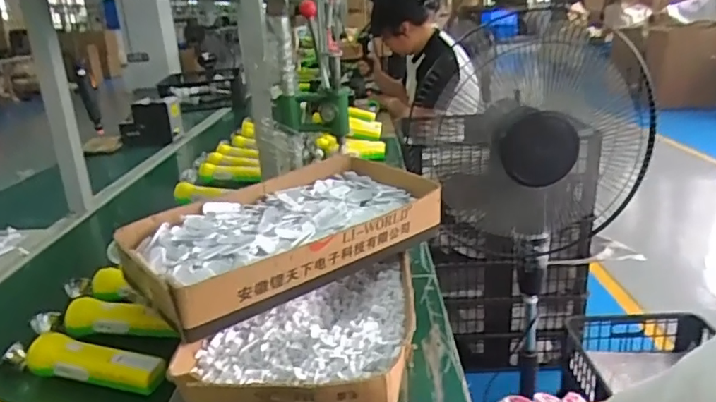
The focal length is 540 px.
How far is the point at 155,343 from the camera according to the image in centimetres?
77.0

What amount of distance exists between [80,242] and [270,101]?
502mm

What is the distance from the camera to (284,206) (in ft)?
2.68

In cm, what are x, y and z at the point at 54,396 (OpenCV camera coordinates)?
(-39.4, 25.4, 69.9)

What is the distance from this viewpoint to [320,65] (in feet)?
3.78

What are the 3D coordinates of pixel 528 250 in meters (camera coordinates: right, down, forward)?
(0.346, 0.099, 1.091)

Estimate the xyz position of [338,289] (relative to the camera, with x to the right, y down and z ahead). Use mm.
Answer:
(-29, 132, 804)

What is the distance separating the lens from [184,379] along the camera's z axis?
0.54m

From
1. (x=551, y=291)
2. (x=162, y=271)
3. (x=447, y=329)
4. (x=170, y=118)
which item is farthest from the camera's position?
(x=170, y=118)

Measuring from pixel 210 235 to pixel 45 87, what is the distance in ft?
2.16

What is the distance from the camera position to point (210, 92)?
9.069 ft

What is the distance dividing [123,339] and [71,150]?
591 mm

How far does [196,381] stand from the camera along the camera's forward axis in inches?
21.08

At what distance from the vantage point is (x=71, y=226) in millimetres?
1146

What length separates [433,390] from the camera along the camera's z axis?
626mm

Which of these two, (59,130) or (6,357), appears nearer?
(6,357)

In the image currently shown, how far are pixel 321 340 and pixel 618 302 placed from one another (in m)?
1.97

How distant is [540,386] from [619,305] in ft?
2.38

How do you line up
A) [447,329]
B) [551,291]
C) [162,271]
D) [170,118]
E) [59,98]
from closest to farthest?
[162,271] → [447,329] → [59,98] → [551,291] → [170,118]

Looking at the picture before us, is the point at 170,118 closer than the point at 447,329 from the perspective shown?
No

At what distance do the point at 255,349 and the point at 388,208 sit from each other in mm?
289

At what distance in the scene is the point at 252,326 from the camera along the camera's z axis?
0.68 meters

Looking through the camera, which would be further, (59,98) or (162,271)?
(59,98)
